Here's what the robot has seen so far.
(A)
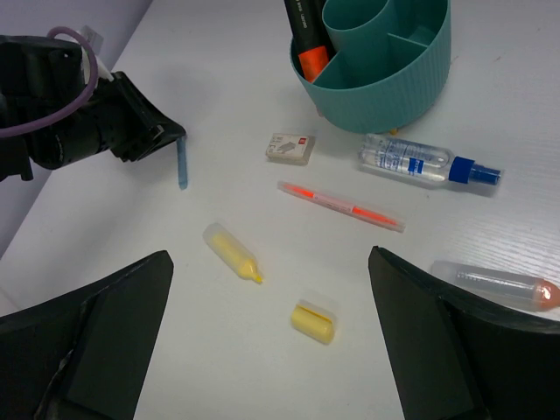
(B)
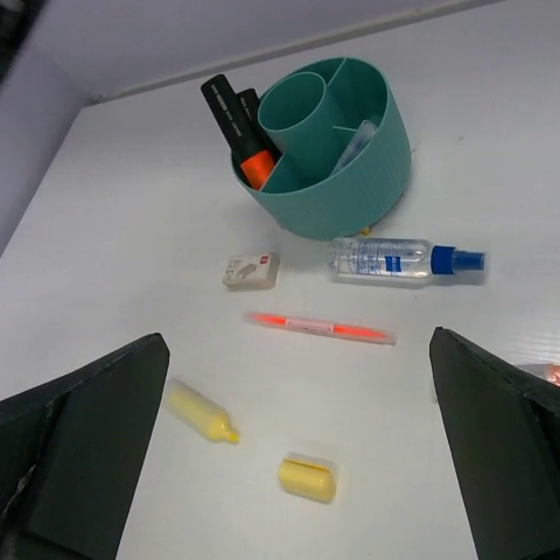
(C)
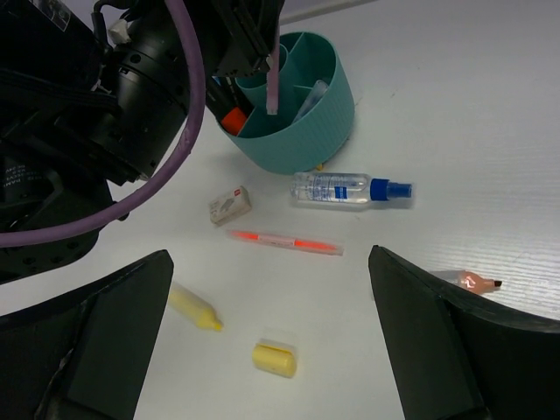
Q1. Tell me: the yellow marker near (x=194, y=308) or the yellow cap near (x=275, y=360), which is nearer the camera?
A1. The yellow cap

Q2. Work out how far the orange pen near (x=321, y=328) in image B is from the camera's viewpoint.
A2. 39.8 cm

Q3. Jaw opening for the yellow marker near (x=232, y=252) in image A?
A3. 3.0 cm

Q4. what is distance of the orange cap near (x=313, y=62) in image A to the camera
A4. 32.9 cm

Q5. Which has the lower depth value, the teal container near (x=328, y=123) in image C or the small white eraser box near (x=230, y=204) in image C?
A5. The teal container

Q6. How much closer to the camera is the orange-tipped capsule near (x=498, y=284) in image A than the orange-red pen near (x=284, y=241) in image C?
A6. 12.0 cm

